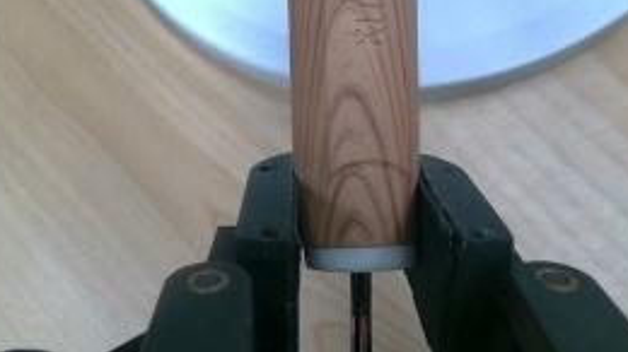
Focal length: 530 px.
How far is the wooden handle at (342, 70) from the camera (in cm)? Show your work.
Real size ≈ 2.3 cm
Edges: (290, 72), (416, 69)
Size in the image = √((416 - 290)² + (72 - 69)²) = 126 px
Depth = focal length × real size / size in the image = 530 × 2.3 / 126 = 9.7 cm
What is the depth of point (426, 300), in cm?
8.8
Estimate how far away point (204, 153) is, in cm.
16.3
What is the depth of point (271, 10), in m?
0.155
